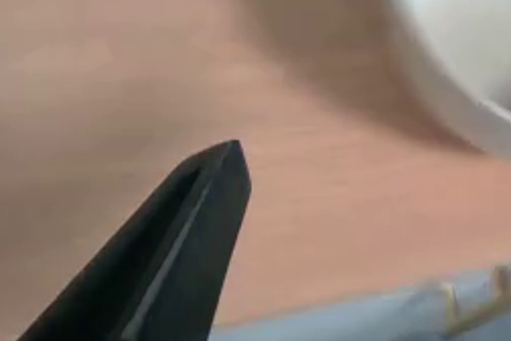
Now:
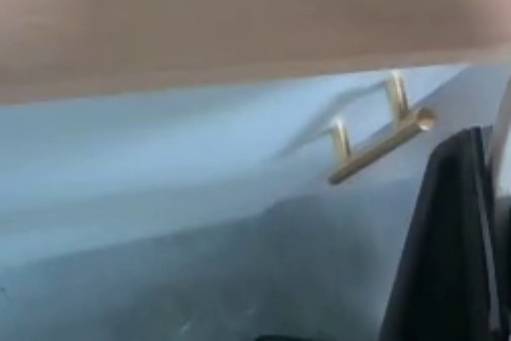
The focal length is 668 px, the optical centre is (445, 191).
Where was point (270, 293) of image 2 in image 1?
out of view
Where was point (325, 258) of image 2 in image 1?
out of view
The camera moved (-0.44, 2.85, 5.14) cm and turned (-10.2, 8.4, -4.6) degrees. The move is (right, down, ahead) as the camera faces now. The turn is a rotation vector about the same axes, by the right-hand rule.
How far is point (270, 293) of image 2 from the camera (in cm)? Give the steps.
Same point in image 1: out of view, so can't triangulate
Estimated depth ≈ 93.8 cm
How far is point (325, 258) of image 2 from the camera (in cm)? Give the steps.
Same point in image 1: out of view, so can't triangulate
Estimated depth ≈ 98.5 cm
